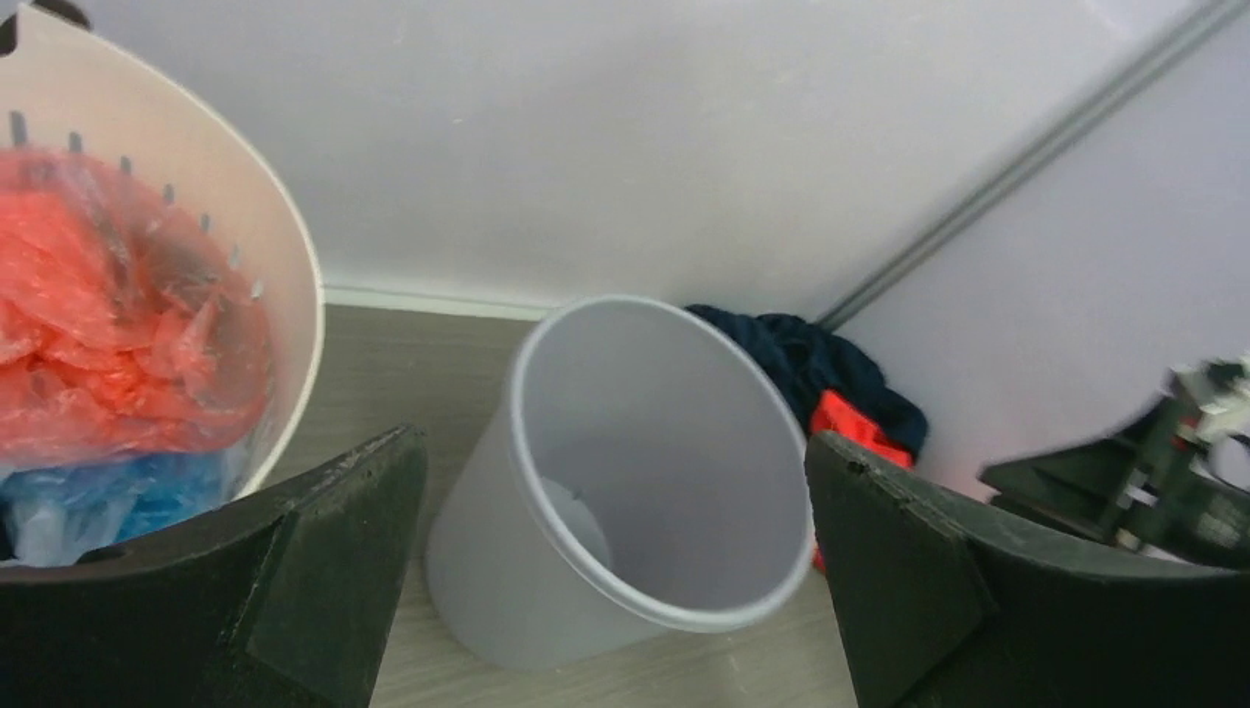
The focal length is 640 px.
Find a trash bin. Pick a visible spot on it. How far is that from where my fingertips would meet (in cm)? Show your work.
Where the fingertips would meet: pixel (614, 434), depth ≈ 14.9 cm
Trash bin: pixel (622, 530), depth ≈ 65.5 cm
Forward = object depth − fingertip depth = 65.5 − 14.9 = 50.6 cm
Right of the fingertips ≈ 0.1 cm
Down from the fingertips ≈ 15.9 cm
Distance = √(forward² + right² + down²) = √(50.6² + 0.1² + 15.9²) = 53.0 cm
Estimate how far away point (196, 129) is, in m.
0.343
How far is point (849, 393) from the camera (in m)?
0.979
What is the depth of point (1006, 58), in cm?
69.2
